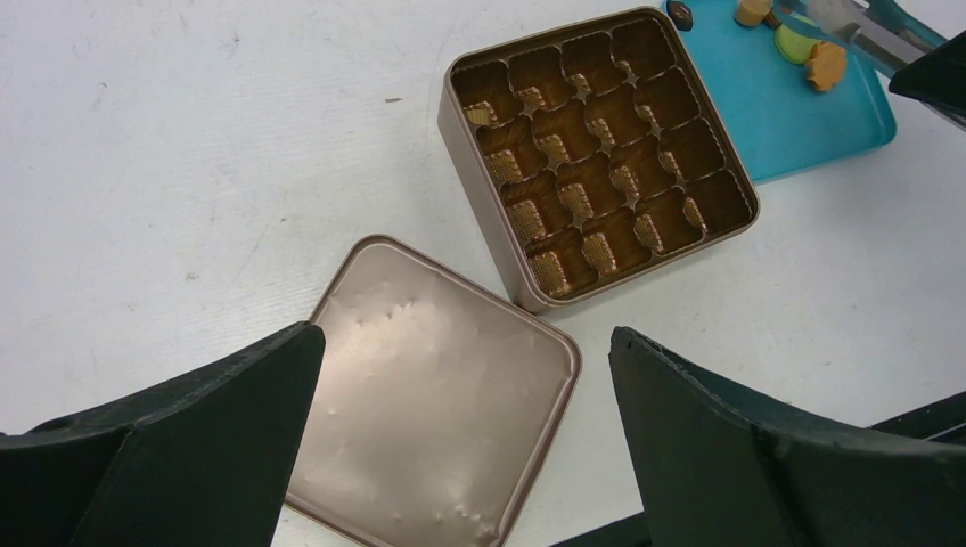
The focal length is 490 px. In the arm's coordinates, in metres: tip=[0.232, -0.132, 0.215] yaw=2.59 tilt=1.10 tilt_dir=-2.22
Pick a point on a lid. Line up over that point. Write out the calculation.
Lid: at (448, 378)
Spot straight below the gripper: (423, 363)
Error right in the picture: about 0.017 m
Error up in the picture: about -0.011 m
Picture right, in the arm's axes = (cos(yaw), sin(yaw)) = (cos(2.59), sin(2.59)) = (-0.852, 0.524)
Picture up, in the arm's axes = (-sin(yaw), cos(yaw)) = (-0.524, -0.852)
Move = error right * picture right + error up * picture up = 0.017 * (-0.852, 0.524) + (-0.011) * (-0.524, -0.852) = (-0.009, 0.018) m
Target = tip + move = (0.232, -0.132) + (-0.009, 0.018) = (0.223, -0.114) m
Length of the move = sqrt((-0.009)^2 + 0.018^2) = 0.02012 m
Already lined up (within 0.02 m)? 0.02012 >= 0.02, so no
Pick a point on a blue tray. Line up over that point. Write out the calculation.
Blue tray: at (800, 128)
Spot straight below the gripper: (423, 363)
Error right in the picture: about 0.328 m
Error up in the picture: about 0.210 m
Picture right, in the arm's axes = (cos(yaw), sin(yaw)) = (cos(2.59), sin(2.59)) = (-0.852, 0.524)
Picture up, in the arm's axes = (-sin(yaw), cos(yaw)) = (-0.524, -0.852)
Move = error right * picture right + error up * picture up = 0.328 * (-0.852, 0.524) + 0.210 * (-0.524, -0.852) = (-0.389, -0.007) m
Target = tip + move = (0.232, -0.132) + (-0.389, -0.007) = (-0.157, -0.139) m
Length of the move = sqrt((-0.389)^2 + (-0.007)^2) = 0.389 m
Already lined up (within 0.02 m)? 0.389 >= 0.02, so no
